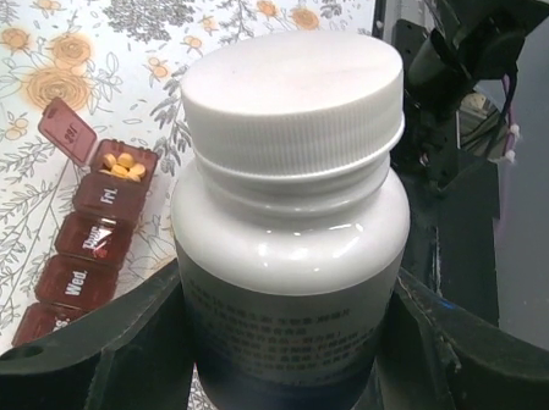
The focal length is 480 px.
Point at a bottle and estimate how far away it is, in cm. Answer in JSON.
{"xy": [291, 208], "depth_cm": 7.8}
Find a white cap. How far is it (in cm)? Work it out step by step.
Location: (298, 104)
Edge pixels: (184, 105), (401, 105)
Size in the image = 401 − 184 = 217 px
Physical size ≈ 3.5 cm
Depth = focal length × physical size ÷ size in the image = 480 × 3.5 ÷ 217 = 7.7 cm
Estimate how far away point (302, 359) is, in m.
0.10
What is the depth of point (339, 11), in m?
0.49
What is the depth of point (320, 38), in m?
0.09
